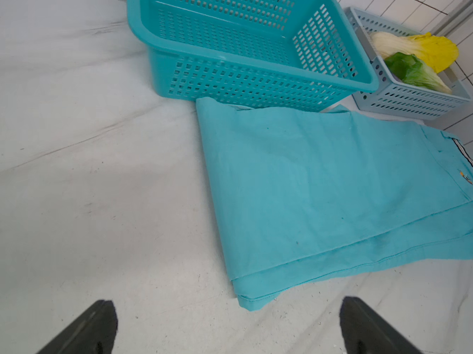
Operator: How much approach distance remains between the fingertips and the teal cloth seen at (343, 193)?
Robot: 8.9 inches
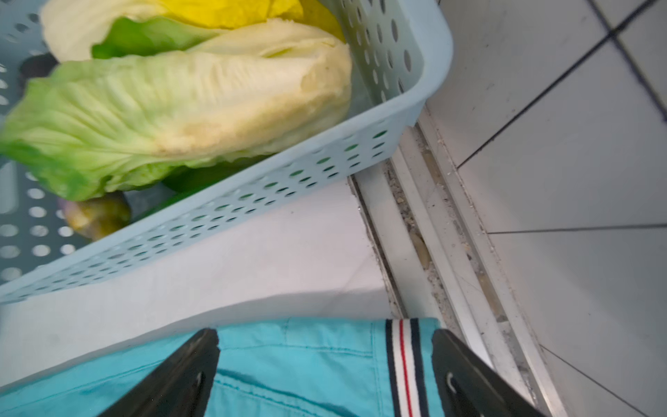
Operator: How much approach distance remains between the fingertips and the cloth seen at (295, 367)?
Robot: 1.2 inches
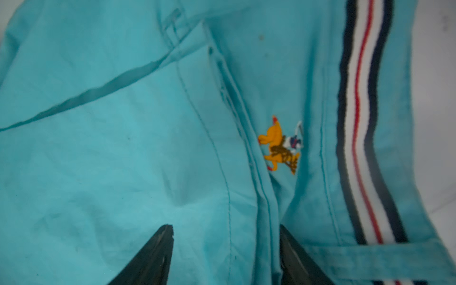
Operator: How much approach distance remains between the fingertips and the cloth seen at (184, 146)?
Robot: 0.7 inches
